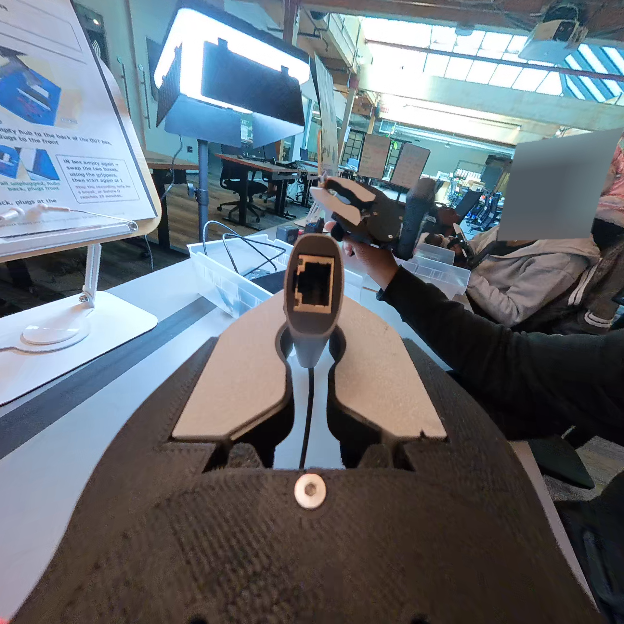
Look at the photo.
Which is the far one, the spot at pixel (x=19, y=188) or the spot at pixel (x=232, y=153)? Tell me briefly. That would be the spot at pixel (x=232, y=153).
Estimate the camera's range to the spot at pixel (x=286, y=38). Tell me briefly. Approximately 14.2 feet.
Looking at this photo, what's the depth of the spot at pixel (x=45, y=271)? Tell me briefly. That's 5.6 feet.
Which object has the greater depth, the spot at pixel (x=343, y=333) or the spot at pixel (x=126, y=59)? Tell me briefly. The spot at pixel (x=126, y=59) is farther.
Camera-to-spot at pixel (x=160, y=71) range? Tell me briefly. It's about 1.6 feet away.
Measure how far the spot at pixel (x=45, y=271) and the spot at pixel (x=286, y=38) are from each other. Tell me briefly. Approximately 16.9 feet.
